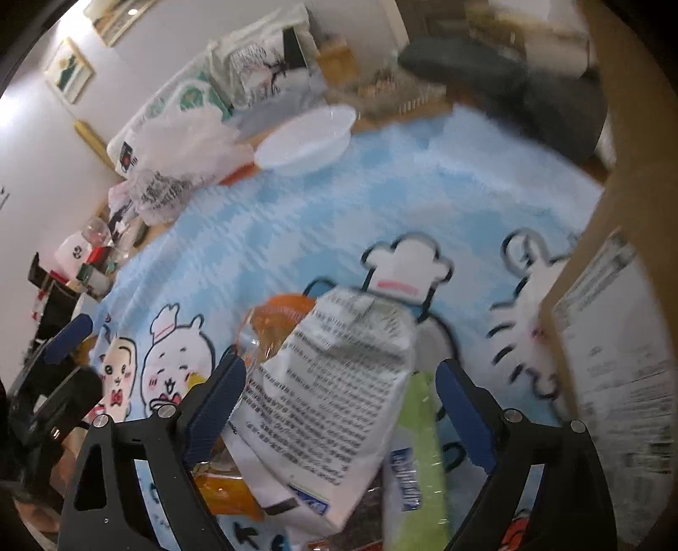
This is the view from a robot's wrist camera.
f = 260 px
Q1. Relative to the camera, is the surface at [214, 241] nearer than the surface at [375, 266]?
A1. No.

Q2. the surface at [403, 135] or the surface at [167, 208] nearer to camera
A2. The surface at [403, 135].

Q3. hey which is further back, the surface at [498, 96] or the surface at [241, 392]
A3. The surface at [498, 96].

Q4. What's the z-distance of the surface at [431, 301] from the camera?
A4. 163 millimetres.

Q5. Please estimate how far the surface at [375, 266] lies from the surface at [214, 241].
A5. 216 millimetres.

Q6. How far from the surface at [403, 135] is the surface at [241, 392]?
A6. 308 millimetres.

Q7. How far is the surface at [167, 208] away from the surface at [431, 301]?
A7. 421 millimetres.

